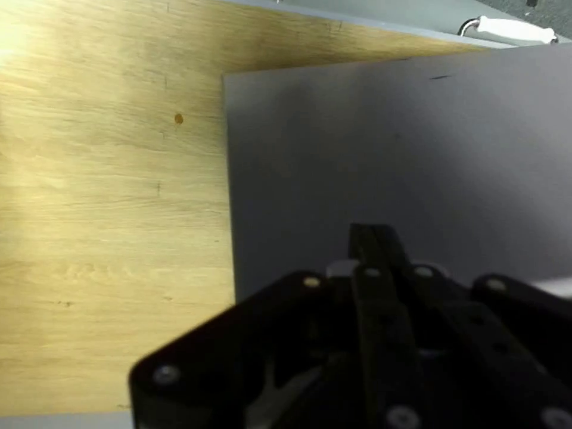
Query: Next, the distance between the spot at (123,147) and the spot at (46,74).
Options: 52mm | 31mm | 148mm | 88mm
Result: 88mm
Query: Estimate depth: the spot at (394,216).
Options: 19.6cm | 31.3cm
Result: 19.6cm
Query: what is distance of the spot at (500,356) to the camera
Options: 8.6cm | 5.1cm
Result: 8.6cm
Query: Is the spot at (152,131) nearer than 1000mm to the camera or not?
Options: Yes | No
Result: Yes
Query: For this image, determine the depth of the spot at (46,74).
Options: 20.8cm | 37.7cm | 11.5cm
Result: 37.7cm
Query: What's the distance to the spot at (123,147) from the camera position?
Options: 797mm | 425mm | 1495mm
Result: 425mm
